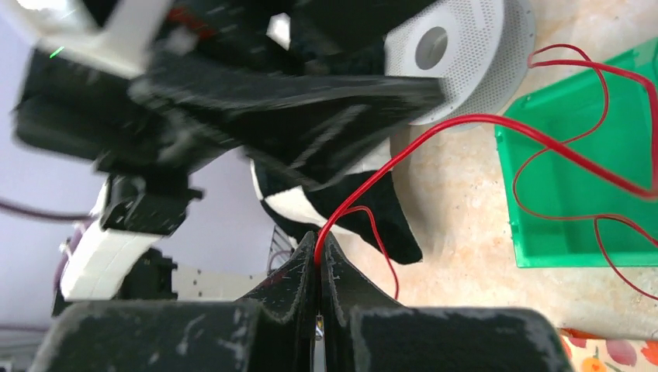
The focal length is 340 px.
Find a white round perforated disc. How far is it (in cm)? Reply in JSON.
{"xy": [465, 54], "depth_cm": 38.5}
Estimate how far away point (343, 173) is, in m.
0.174
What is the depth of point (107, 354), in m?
0.030
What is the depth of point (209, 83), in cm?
13.6
